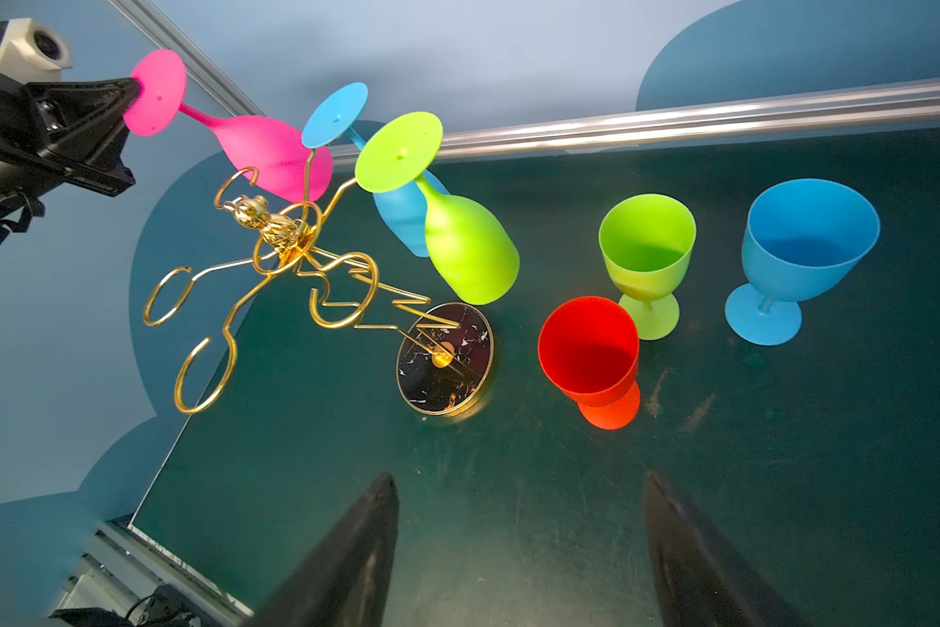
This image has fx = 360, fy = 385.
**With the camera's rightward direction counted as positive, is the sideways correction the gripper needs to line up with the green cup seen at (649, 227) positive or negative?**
positive

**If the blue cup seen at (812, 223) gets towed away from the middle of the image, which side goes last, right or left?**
left

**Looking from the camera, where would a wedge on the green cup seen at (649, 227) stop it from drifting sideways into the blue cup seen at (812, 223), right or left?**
right

